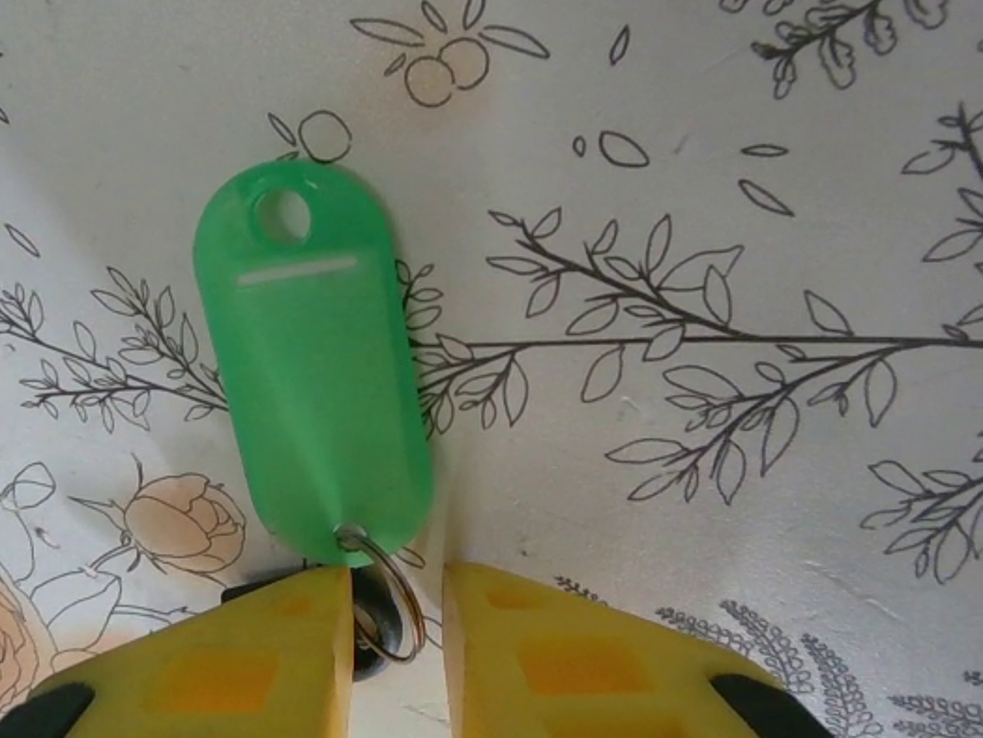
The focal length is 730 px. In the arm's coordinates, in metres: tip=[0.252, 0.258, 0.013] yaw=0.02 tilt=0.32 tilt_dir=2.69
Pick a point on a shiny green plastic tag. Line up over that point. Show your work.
Shiny green plastic tag: at (302, 302)
Where the gripper would land: (399, 598)
Gap right in the picture ≈ -0.009 m
Gap up in the picture ≈ 0.040 m
Picture right, in the arm's axes = (cos(yaw), sin(yaw)) = (cos(0.02), sin(0.02)) = (1.000, 0.020)
Picture up, in the arm's axes = (-sin(yaw), cos(yaw)) = (-0.020, 1.000)
Move = gap right × picture right + gap up × picture up = -0.009 × (1.000, 0.020) + 0.040 × (-0.020, 1.000) = (-0.010, 0.040) m
New position = tip + move = (0.252, 0.258) + (-0.010, 0.040) = (0.242, 0.298) m
Distance to move = √((-0.010)² + 0.040²) = 0.041 m
Lined up to begin with (within 0.02 m)? 0.041 ≥ 0.02, so no
